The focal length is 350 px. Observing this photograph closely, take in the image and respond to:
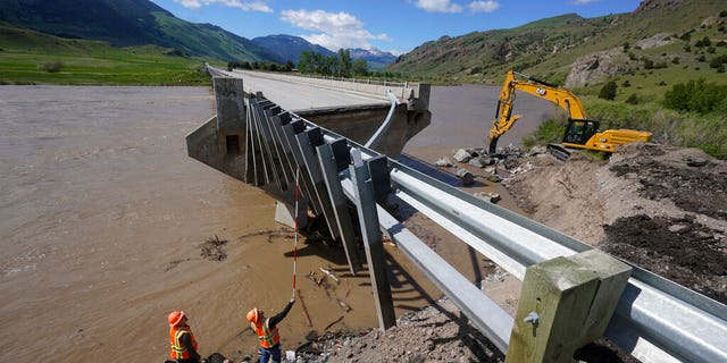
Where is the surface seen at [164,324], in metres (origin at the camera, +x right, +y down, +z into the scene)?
(-3.67, 2.64, 6.39)

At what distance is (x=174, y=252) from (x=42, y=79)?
53.9 meters

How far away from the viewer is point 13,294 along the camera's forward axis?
23.4ft

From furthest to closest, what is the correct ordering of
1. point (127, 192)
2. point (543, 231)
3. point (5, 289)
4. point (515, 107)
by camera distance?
point (515, 107) → point (127, 192) → point (5, 289) → point (543, 231)

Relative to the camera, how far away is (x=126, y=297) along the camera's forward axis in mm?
7066

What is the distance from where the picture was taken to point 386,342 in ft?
17.0

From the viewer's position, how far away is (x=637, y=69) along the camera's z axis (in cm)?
4559

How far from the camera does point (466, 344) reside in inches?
177

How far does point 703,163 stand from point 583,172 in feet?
10.1

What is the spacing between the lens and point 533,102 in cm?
4941

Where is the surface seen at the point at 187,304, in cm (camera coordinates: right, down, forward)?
(-347, 244, 688)

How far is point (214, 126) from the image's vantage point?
27.8 ft

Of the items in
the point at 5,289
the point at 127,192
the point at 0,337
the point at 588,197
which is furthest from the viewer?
the point at 127,192

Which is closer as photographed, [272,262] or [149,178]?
[272,262]

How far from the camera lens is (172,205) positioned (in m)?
11.4

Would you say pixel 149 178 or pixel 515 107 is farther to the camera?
pixel 515 107

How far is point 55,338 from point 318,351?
15.4 feet

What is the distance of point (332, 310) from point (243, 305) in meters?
1.78

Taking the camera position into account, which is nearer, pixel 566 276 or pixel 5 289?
pixel 566 276

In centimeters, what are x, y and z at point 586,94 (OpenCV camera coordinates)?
(2392, -931, 3725)

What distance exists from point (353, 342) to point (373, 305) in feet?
4.05

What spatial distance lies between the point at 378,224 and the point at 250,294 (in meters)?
5.40

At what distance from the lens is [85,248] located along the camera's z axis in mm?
8781
